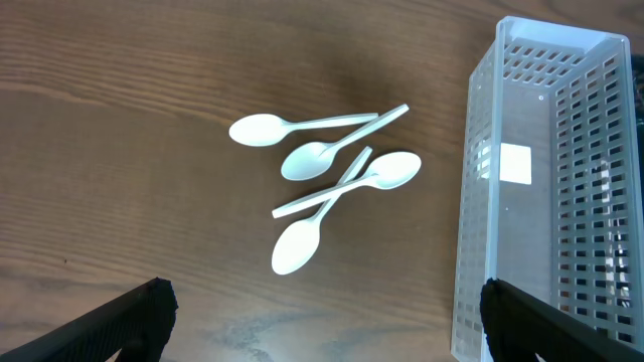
What's the forward offset of the spoon at (x=309, y=160) from the fingertips along the tool axis (inches)? Answer in JSON. -> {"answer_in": 10.1}
does the gripper's pointing line pass within 1 inch of the spoon at (x=309, y=160)
Answer in JSON. -> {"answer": false}
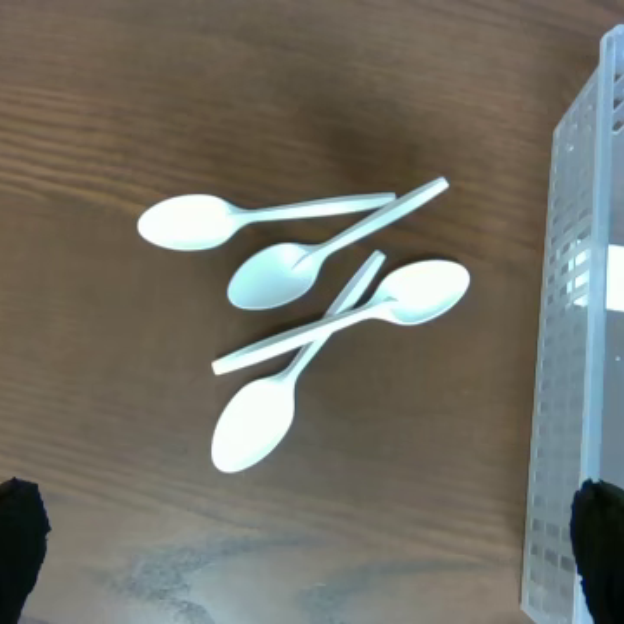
What's the forward offset of the spoon at (x=423, y=288) from the fingertips along the tool axis (inches)? Answer in JSON. -> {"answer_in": 10.1}
does the gripper's pointing line pass within 2 inches of the spoon at (x=423, y=288)
Answer in JSON. -> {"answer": false}
